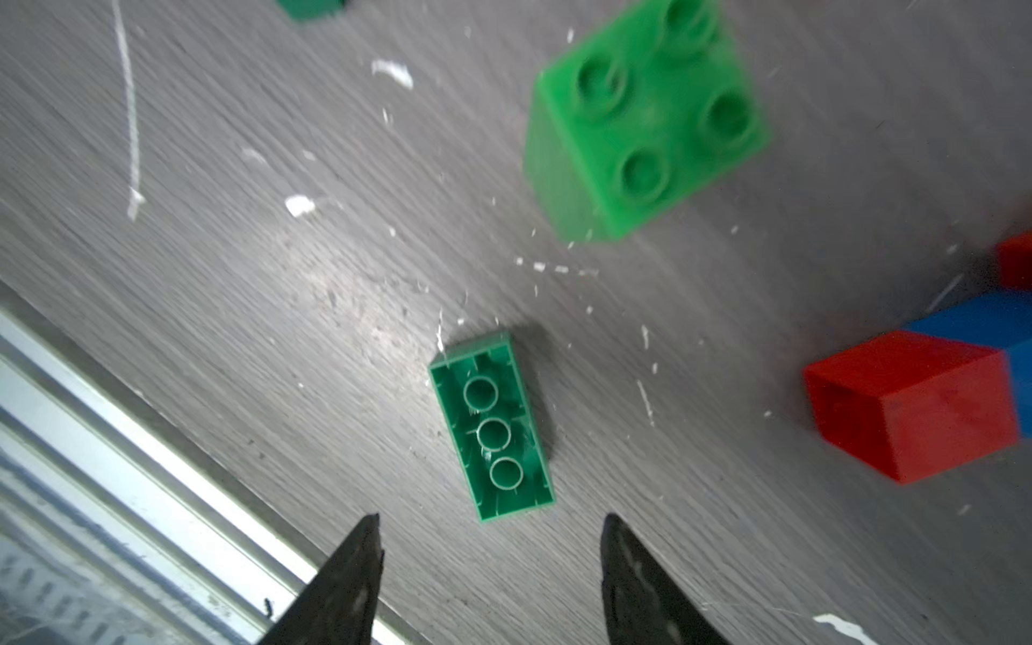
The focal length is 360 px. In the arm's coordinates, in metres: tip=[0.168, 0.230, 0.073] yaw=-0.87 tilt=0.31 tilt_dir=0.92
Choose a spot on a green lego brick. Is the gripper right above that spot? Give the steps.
Green lego brick: at (474, 374)
Spot straight below the gripper: (509, 446)
Offset right in the image ≈ -0.014 m
Offset up in the image ≈ 0.026 m
Image right, in the arm's axes = (cos(yaw), sin(yaw)) = (cos(-0.87), sin(-0.87)) = (0.645, -0.764)
Image up, in the arm's axes = (-sin(yaw), cos(yaw)) = (0.764, 0.645)
Move = offset right * image right + offset up * image up = -0.014 * (0.645, -0.764) + 0.026 * (0.764, 0.645) = (0.011, 0.027) m
Goal = tip + move = (0.168, 0.230) + (0.011, 0.027) = (0.179, 0.257) m
Length of the move = sqrt(0.011^2 + 0.027^2) = 0.029 m
Lined up (within 0.02 m)? 0.029 >= 0.02, so no
